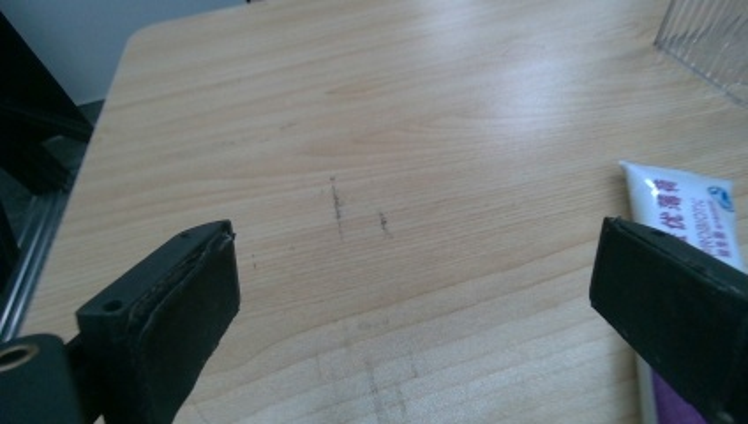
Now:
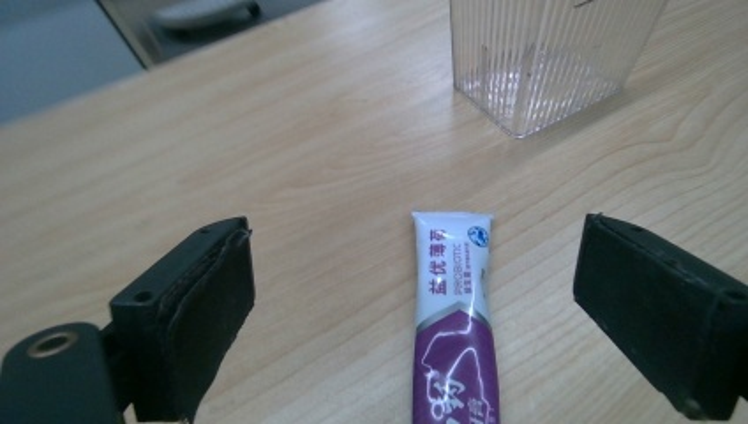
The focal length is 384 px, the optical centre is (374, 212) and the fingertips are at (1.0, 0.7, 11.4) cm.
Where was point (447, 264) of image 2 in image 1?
[685, 219]
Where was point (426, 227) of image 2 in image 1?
[645, 176]
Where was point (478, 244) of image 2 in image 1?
[724, 207]
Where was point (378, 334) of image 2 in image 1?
[572, 287]
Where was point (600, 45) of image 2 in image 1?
out of view
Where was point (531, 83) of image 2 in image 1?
out of view
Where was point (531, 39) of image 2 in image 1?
out of view
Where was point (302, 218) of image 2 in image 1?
[471, 148]
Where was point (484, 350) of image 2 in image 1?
out of view
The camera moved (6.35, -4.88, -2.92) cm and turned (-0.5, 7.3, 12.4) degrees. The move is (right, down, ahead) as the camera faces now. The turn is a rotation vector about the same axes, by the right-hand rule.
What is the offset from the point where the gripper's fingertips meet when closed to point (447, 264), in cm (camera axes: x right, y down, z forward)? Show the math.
In image 1: (685, 219)
Lens distortion: small
Corrected for the turn = (685, 219) rotated by (0.5, -7.3, -12.4) degrees = (606, 159)
Shift in x = 606 - 447 = 159 px
Pixels from centre = 606 - 374 = 232 px
Depth = (focal length * move right - pixels from centre * move ahead) / shift = (384 * 6.35 - 232 * (-2.92)) / 159 = (2438.4 - (-677.44)) / 159 = 3115.84 / 159 = 19.6 cm
Right of the camera = (x - centre x) * depth / focal length = (447 - 374) * 19.6 / 384 = 3.7 cm
Down from the camera = (y - centre y) * depth / focal length = (264 - 212) * 19.6 / 384 = 2.7 cm
From the fingertips = (right, down, depth) - fingertips = (3.7, 2.7, 19.6) - (1.0, 0.7, 11.4) = (2.7, 2.0, 8.2) cm
If I closed now, would that point be between the fingertips? no
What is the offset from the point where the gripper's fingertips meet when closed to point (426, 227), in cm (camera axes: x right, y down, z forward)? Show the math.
In image 1: (645, 176)
Lens distortion: small
Corrected for the turn = (645, 176) rotated by (0.5, -7.3, -12.4) degrees = (565, 127)
Shift in x = 565 - 426 = 139 px
Pixels from centre = 565 - 374 = 191 px
Depth = (focal length * move right - pixels from centre * move ahead) / shift = (384 * 6.35 - 191 * (-2.92)) / 139 = (2438.4 - (-557.72)) / 139 = 2996.12 / 139 = 21.6 cm
Right of the camera = (x - centre x) * depth / focal length = (426 - 374) * 21.6 / 384 = 2.9 cm
Down from the camera = (y - centre y) * depth / focal length = (227 - 212) * 21.6 / 384 = 0.8 cm
From the fingertips = (right, down, depth) - fingertips = (2.9, 0.8, 21.6) - (1.0, 0.7, 11.4) = (1.9, 0.1, 10.2) cm
If I closed now, would that point be between the fingertips? no
